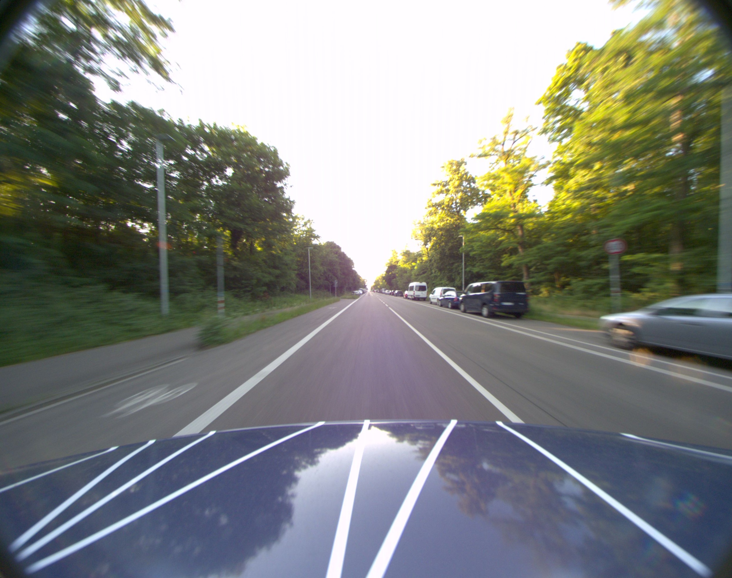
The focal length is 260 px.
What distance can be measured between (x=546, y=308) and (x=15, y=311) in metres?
25.3

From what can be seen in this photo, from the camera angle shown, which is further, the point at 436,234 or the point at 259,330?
the point at 436,234

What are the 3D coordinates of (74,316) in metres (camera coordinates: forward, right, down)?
(7.92, -9.03, 0.77)

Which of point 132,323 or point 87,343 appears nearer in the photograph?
point 87,343

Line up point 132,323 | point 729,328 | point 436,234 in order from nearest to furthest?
point 729,328
point 132,323
point 436,234

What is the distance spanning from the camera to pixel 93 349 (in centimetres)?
758

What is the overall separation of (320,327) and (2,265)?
11829mm

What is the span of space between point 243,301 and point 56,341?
12602 millimetres

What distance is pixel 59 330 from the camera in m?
7.65

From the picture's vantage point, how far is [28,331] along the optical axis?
6.78 metres

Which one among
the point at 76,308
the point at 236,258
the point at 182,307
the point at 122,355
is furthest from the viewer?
the point at 236,258

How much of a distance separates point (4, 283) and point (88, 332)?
279 centimetres

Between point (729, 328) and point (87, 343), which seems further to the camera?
point (87, 343)

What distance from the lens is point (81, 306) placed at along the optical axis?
8.86 meters

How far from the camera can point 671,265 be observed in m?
12.0

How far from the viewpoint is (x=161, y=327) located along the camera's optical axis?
10406mm

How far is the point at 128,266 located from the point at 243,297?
406 inches

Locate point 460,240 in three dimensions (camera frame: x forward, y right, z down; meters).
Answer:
(35.83, 12.98, -7.15)

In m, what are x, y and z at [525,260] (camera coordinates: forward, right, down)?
(23.25, 14.31, -2.87)

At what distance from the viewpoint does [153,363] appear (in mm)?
6503

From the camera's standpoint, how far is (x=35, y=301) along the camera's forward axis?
829 centimetres

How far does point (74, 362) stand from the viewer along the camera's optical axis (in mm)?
6543

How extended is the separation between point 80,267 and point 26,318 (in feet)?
26.9
